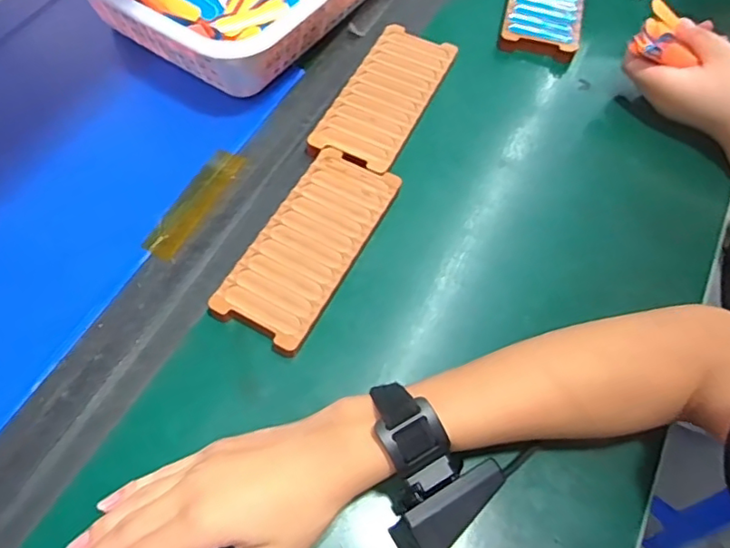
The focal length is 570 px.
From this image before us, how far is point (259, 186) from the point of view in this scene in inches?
18.65

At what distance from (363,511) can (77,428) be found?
0.640 feet

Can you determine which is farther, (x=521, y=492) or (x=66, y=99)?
(x=66, y=99)

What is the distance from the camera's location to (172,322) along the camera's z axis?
0.407 m

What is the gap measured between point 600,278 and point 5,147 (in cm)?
52.1

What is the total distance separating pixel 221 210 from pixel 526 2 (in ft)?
1.261

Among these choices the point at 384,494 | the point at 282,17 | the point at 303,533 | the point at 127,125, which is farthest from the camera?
the point at 127,125

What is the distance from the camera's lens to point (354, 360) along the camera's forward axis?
0.410 metres

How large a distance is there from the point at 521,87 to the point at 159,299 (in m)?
0.388

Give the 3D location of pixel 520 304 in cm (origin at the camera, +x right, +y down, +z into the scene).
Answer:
(11.9, 2.3, 44.8)

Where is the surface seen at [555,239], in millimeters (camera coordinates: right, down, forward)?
(153, -28, 474)

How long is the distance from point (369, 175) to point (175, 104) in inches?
7.92

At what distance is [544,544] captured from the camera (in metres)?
0.362

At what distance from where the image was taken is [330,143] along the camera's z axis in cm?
48.1

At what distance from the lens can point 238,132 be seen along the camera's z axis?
1.660 ft

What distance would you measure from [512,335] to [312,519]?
20.3 cm

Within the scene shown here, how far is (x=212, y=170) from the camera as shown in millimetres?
480

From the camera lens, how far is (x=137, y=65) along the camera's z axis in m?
0.537

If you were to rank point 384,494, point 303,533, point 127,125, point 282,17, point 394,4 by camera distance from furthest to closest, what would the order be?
point 394,4
point 127,125
point 282,17
point 384,494
point 303,533

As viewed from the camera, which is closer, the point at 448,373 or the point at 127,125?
the point at 448,373

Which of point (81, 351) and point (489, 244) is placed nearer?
point (81, 351)

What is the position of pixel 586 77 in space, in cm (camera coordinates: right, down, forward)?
(21.1, -18.8, 56.3)

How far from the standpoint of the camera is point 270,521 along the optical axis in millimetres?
309
